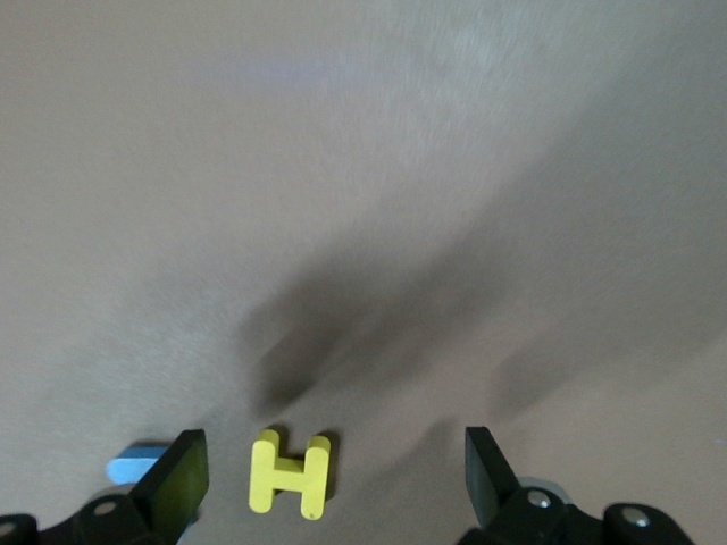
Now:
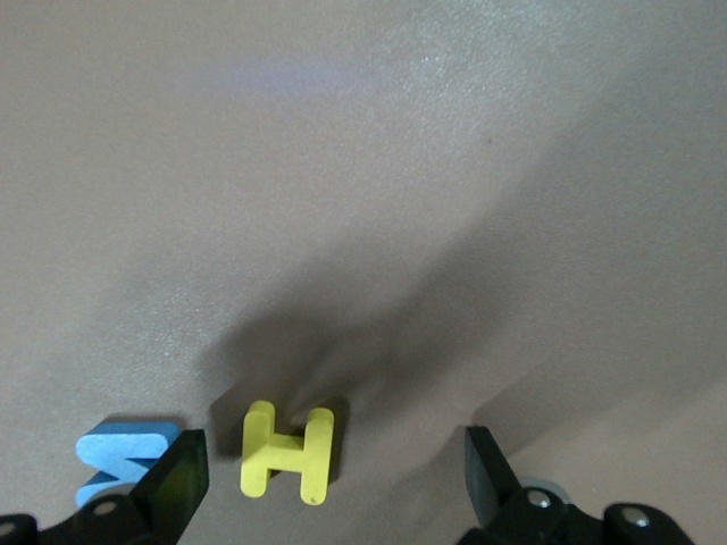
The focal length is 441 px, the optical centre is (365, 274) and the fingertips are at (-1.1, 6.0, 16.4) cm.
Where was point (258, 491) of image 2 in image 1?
[264, 507]
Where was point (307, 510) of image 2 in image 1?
[306, 524]
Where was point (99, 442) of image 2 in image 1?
[128, 465]
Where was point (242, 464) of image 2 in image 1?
[251, 485]
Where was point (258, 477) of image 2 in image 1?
[264, 495]
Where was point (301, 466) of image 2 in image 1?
[301, 486]
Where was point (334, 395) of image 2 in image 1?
[331, 424]
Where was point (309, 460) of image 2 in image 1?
[309, 481]
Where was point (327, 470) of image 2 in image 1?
[324, 489]
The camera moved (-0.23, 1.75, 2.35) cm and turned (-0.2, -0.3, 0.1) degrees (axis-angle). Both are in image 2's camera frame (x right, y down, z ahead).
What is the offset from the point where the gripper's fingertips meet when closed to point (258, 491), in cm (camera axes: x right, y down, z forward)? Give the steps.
In image 1: (264, 507)
Lens distortion: small, but there's too little parallax to triangulate reliably
Depth by eye ≈ 14.6 cm
Right of the camera = (x − centre x) × depth / focal length = (258 − 365) × 14.6 / 441 = -3.5 cm
Down from the camera = (y − centre y) × depth / focal length = (491 − 274) × 14.6 / 441 = 7.2 cm
Offset = (right, down, depth) − fingertips = (-3.5, 7.2, 14.6) − (-1.1, 6.0, 16.4) = (-2.4, 1.2, -1.8) cm
Between the fingers? maybe
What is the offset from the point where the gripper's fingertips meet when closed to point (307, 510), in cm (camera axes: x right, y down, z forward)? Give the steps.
In image 1: (306, 524)
Lens distortion: small, but there's too little parallax to triangulate reliably
Depth by eye ≈ 15.7 cm
Right of the camera = (x − centre x) × depth / focal length = (307 − 365) × 15.7 / 441 = -2.1 cm
Down from the camera = (y − centre y) × depth / focal length = (510 − 274) × 15.7 / 441 = 8.4 cm
Offset = (right, down, depth) − fingertips = (-2.1, 8.4, 15.7) − (-1.1, 6.0, 16.4) = (-1.0, 2.4, -0.7) cm
Between the fingers? no
